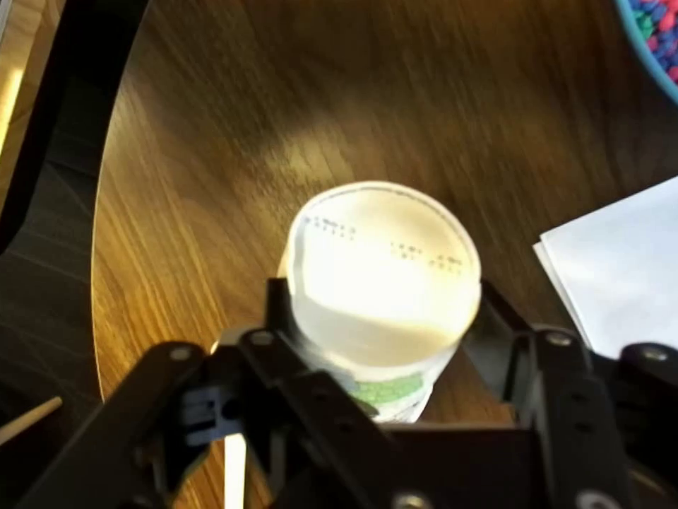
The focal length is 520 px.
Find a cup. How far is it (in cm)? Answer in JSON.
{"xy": [379, 264], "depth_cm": 15.4}
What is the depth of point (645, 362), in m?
0.115
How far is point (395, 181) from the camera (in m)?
0.269
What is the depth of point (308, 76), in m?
0.271
